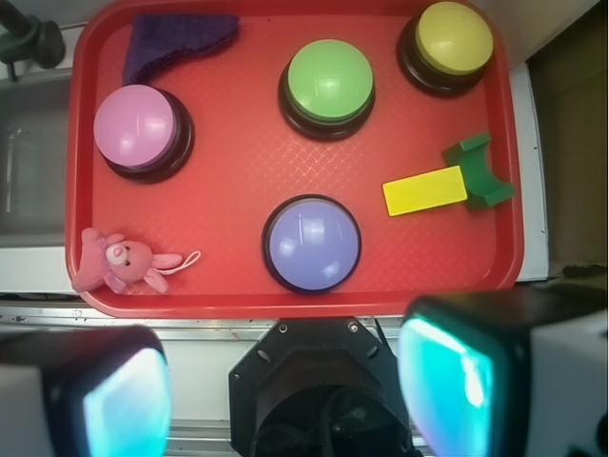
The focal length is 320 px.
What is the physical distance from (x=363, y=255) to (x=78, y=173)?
0.870 ft

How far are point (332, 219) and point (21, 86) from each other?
0.335 m

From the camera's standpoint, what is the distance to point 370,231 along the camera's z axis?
28.5 centimetres

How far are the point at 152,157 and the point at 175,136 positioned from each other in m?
0.026

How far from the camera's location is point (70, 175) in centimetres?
26.7

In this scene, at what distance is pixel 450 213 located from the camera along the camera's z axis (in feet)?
0.940

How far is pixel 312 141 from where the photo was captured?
28.7 cm

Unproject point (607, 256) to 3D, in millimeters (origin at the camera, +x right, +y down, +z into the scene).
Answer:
(266, 20, 233)

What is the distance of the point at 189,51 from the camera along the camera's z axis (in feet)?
0.901

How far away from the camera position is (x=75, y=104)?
269 mm

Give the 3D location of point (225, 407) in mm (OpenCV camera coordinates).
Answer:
(-57, 158, 277)

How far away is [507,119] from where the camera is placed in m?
0.272

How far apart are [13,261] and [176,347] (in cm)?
17.8

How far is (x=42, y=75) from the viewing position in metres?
0.287

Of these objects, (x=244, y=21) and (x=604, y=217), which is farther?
(x=244, y=21)

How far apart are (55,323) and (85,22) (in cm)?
29.7

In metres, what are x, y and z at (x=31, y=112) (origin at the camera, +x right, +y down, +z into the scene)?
(-0.253, -0.118, 0.285)

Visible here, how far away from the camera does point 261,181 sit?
11.20 inches

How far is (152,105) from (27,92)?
15.7cm
